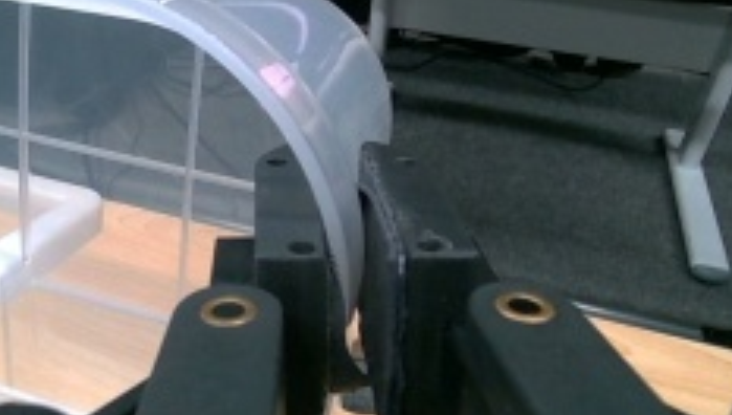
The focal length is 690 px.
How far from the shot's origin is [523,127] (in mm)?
1788

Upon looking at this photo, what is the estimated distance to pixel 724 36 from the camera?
1518 millimetres

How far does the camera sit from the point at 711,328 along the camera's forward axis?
4.445ft

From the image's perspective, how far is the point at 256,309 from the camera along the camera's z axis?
0.232 feet

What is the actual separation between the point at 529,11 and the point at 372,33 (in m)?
0.356

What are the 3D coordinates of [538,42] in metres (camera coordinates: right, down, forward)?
(0.394, -0.383, 1.610)

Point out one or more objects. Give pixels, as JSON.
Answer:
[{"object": "lid", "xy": [89, 26]}]

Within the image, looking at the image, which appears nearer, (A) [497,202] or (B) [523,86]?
(A) [497,202]

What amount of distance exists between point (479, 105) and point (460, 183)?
342mm

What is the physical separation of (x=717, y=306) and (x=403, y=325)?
4.851 ft

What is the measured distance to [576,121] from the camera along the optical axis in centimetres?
183.2

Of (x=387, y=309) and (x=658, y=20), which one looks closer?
(x=387, y=309)

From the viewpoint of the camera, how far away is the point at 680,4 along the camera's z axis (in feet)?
4.924

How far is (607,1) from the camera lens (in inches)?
59.99

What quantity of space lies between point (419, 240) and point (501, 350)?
1.8 centimetres

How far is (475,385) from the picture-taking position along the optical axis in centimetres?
7.7

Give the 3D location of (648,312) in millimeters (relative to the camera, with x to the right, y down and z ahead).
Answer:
(520, 192, 1364)
